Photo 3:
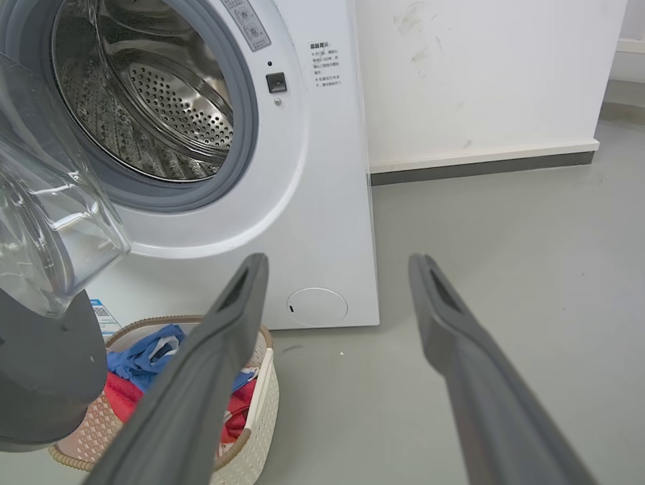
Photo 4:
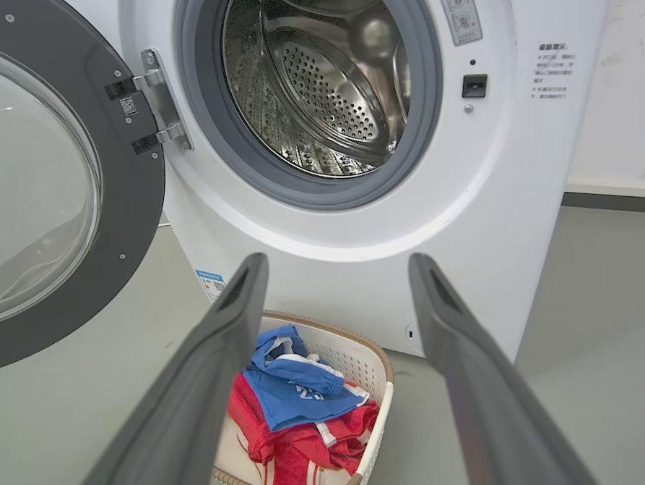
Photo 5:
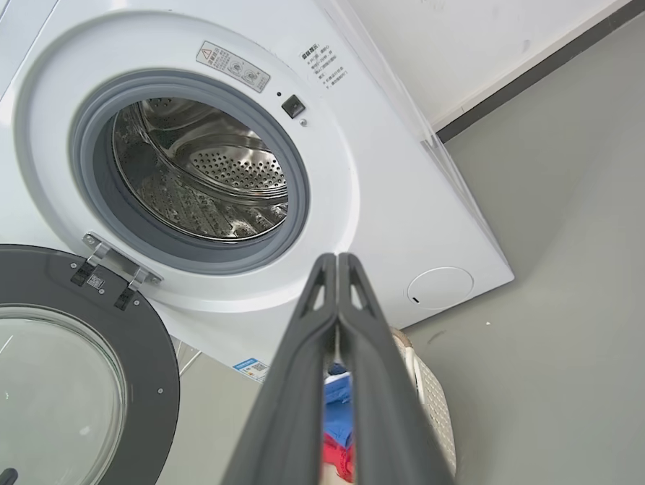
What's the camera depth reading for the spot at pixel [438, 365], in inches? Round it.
25in
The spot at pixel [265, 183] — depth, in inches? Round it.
37in
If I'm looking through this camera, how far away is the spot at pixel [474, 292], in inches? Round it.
25in
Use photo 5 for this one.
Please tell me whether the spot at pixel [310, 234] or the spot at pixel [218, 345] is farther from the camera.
the spot at pixel [218, 345]
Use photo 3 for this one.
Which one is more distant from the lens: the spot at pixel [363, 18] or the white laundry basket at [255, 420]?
the spot at pixel [363, 18]
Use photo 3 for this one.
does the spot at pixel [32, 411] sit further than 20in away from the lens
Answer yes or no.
no
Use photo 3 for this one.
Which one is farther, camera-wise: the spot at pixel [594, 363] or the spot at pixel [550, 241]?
the spot at pixel [550, 241]
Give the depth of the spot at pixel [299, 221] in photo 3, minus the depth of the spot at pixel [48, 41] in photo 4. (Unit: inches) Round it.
6in
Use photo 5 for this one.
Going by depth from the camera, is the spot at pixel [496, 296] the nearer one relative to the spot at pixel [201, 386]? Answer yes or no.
yes
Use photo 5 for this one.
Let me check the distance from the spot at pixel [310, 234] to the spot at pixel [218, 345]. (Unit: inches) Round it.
14in
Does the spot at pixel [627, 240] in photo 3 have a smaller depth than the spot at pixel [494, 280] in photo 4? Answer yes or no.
no
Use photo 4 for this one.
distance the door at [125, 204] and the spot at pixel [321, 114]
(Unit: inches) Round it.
20in
